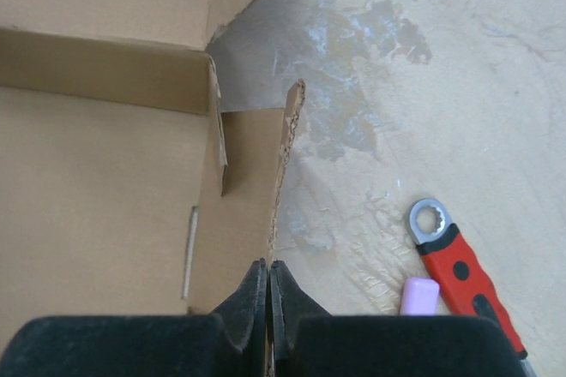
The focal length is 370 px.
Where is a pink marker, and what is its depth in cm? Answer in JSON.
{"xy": [420, 295], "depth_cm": 25.1}
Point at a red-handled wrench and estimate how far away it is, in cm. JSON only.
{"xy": [460, 277], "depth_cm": 26.0}
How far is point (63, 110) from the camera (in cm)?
22.9
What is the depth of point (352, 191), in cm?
26.5
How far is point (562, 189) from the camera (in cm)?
29.8
